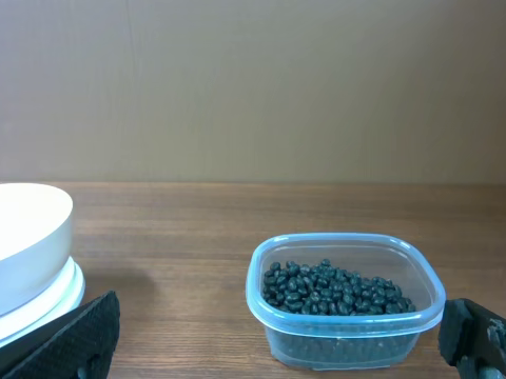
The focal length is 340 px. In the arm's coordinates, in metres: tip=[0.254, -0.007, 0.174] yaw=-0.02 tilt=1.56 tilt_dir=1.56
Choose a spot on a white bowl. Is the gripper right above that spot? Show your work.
White bowl: at (11, 217)
Going straight down, the gripper lands: below the picture
Offset right in the picture: about -0.295 m
Offset up in the picture: about 0.242 m
Picture right, in the arm's axes = (cos(yaw), sin(yaw)) = (cos(-0.02), sin(-0.02)) = (1.000, -0.020)
Picture up, in the arm's axes = (-sin(yaw), cos(yaw)) = (0.020, 1.000)
Move = offset right * picture right + offset up * picture up = -0.295 * (1.000, -0.020) + 0.242 * (0.020, 1.000) = (-0.290, 0.248) m
Target = tip + move = (0.254, -0.007) + (-0.290, 0.248) = (-0.036, 0.241) m
Distance to move = sqrt((-0.290)^2 + 0.248^2) = 0.382 m
Lined up (within 0.02 m)? 0.382 >= 0.02, so no
